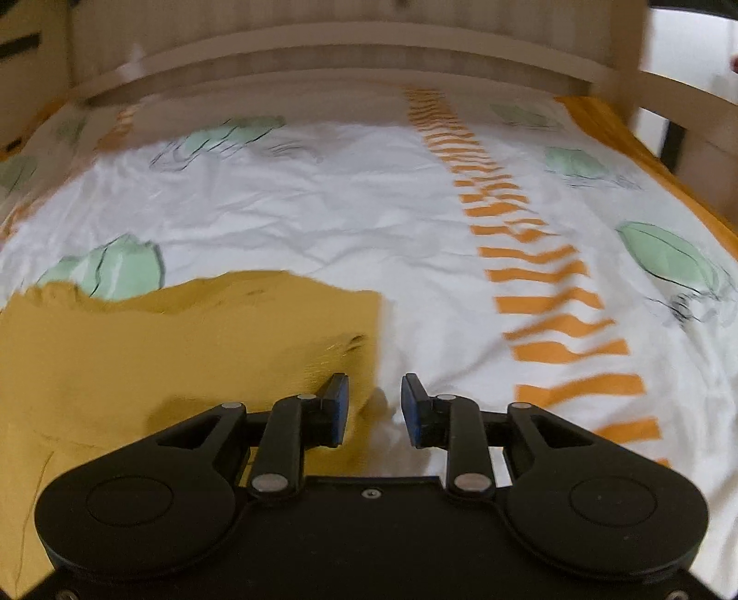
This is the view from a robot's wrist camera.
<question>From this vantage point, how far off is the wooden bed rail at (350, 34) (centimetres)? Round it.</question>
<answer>Approximately 66cm.</answer>
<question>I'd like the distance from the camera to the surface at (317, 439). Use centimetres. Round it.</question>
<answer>I'd estimate 9cm.</answer>
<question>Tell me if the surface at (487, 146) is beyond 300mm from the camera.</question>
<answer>Yep</answer>
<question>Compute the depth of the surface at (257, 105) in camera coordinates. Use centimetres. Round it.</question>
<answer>Looks like 66cm.</answer>
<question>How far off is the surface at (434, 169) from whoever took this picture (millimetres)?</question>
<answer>I'd estimate 359mm.</answer>
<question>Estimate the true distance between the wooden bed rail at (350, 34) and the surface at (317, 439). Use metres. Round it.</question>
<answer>It's about 0.90m.</answer>
